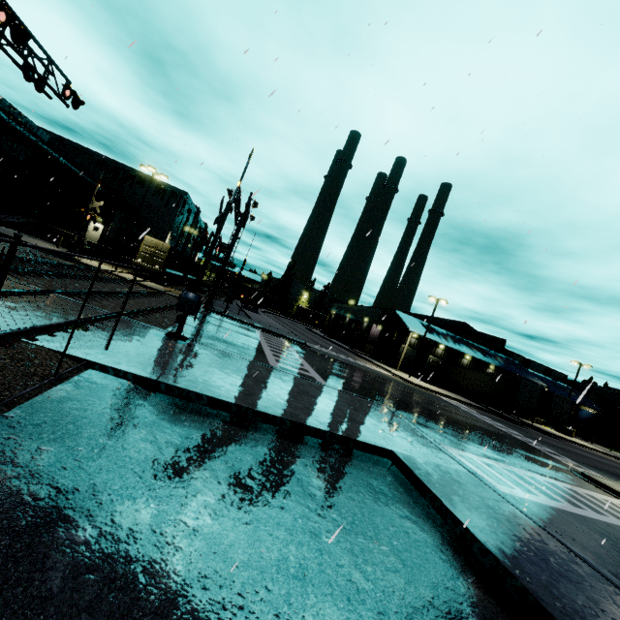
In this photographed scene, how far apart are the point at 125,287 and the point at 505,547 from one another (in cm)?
2307

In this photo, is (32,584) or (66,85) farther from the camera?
(66,85)

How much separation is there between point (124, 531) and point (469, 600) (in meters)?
4.52

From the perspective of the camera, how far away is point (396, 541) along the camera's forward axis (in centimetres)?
491

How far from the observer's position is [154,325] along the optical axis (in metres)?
12.2

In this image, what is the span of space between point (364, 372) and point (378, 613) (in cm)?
2288

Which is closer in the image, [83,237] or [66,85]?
[66,85]

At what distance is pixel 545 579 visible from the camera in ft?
14.9

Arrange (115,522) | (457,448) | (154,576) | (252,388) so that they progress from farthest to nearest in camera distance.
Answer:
(457,448), (252,388), (115,522), (154,576)

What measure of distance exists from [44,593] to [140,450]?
79.9 inches

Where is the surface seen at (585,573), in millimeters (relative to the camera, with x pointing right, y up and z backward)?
(4643, -4431, -5223)

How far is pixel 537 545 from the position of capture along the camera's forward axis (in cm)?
554

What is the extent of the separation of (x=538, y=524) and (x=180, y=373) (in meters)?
8.45

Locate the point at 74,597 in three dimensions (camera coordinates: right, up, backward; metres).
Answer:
(-1.85, -2.25, -2.43)

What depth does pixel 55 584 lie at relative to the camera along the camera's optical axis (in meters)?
2.41

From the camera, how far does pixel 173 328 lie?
44.7 feet

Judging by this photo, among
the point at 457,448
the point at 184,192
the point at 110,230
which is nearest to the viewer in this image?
the point at 457,448

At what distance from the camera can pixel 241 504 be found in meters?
4.38

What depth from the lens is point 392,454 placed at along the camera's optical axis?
768 cm

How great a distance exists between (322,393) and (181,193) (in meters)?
56.5

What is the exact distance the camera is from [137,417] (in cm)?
526

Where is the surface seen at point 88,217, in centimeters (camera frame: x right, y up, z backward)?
(-1703, 712, -2384)

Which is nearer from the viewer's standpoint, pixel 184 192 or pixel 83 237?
pixel 83 237
